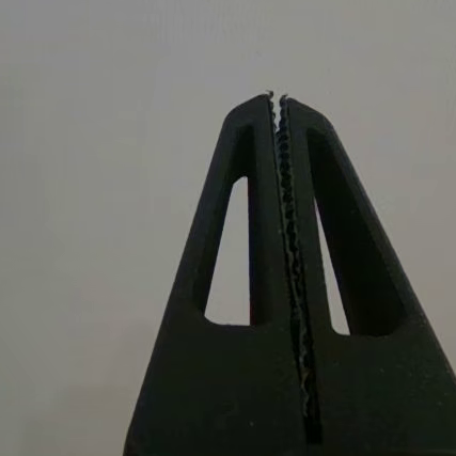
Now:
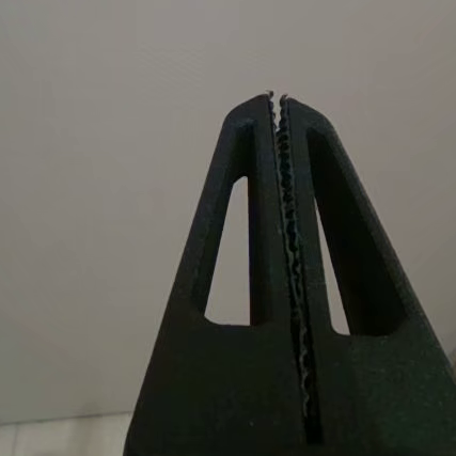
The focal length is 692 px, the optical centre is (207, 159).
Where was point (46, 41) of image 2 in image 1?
[114, 311]
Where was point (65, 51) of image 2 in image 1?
[133, 321]
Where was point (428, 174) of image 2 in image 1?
out of view
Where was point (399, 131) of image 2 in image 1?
out of view
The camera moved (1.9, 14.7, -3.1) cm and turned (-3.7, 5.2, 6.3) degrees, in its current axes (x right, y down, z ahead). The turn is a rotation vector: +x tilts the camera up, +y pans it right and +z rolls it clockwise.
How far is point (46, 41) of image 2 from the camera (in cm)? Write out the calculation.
Same point in image 1: (114, 311)
Lens distortion: small
Corrected for the turn = (114, 311) rotated by (3.7, -5.2, -6.3) degrees = (66, 279)
Disparity in y = 279 − 41 = 238 px
Pixels from centre = 279 − 159 = 120 px
Depth = (focal length × move down − pixels from centre × move ahead) ÷ disparity = (692 × 14.7 − 120 × (-3.1)) ÷ 238 = (10172.4 − (-372)) ÷ 238 = 10544.4 ÷ 238 = 44.3 cm
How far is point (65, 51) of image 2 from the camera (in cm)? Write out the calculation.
Same point in image 1: (133, 321)
Lens distortion: small
Corrected for the turn = (133, 321) rotated by (3.7, -5.2, -6.3) degrees = (86, 287)
Disparity in y = 287 − 51 = 236 px
Pixels from centre = 287 − 159 = 128 px
Depth = (focal length × move down − pixels from centre × move ahead) ÷ disparity = (692 × 14.7 − 128 × (-3.1)) ÷ 236 = (10172.4 − (-396.8)) ÷ 236 = 10569.2 ÷ 236 = 44.8 cm
